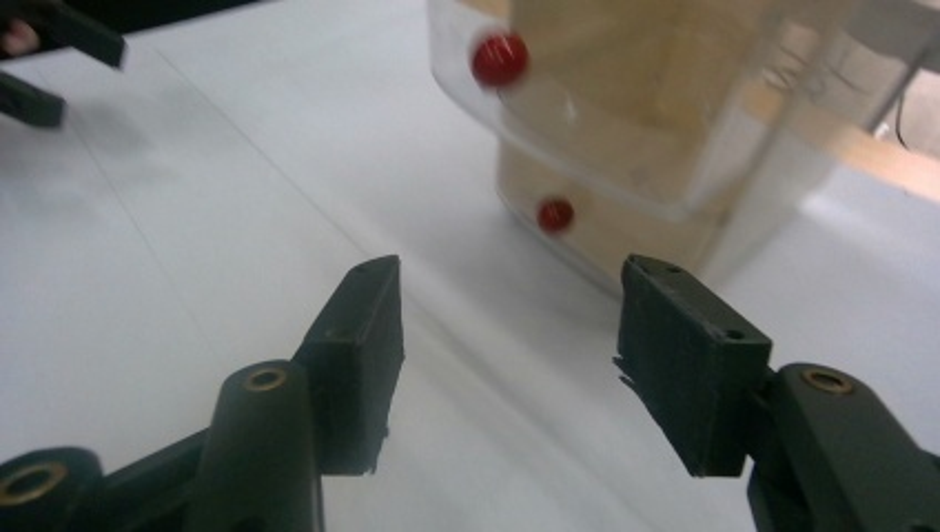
Operator: Quick check: width of the red knob @ [499, 56] (inches)? Just the number.
Robot: 0.6
Operator: Estimate depth: the red knob @ [499, 56]. (Unit: inches) Just the number.
Robot: 5.4
